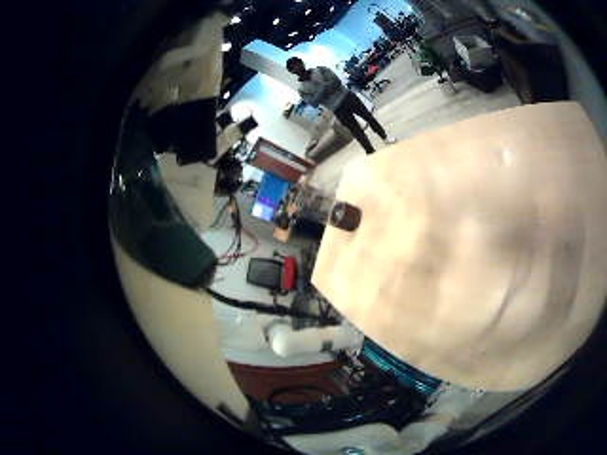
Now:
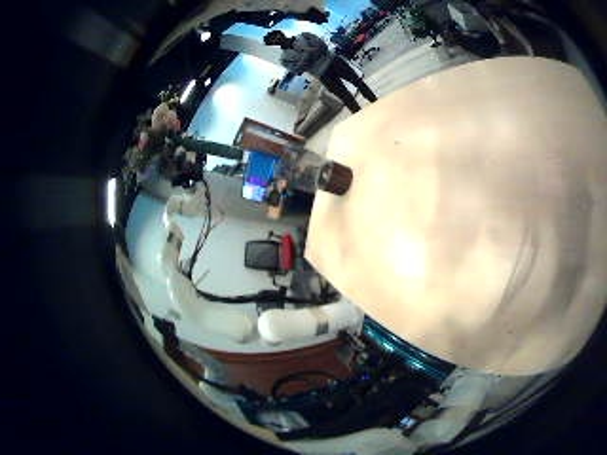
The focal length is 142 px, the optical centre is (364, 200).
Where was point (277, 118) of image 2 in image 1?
[290, 141]
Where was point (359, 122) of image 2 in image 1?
[369, 167]
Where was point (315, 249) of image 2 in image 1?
[323, 276]
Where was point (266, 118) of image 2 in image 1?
[279, 139]
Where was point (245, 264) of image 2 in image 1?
[247, 279]
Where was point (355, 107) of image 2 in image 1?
[365, 140]
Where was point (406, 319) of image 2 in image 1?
[404, 341]
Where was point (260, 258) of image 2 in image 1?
[262, 276]
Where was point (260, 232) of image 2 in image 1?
[265, 250]
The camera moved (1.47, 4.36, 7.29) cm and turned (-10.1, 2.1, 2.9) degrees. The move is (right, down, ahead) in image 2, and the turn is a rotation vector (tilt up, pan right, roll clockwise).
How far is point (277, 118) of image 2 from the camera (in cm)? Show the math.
Match in image 1: (290, 141)
Lens distortion: too large to triangulate
Estimated depth ≈ 329.6 cm
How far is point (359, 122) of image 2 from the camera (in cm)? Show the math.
Match in image 1: (369, 167)
Lens distortion: too large to triangulate
Estimated depth ≈ 57.9 cm
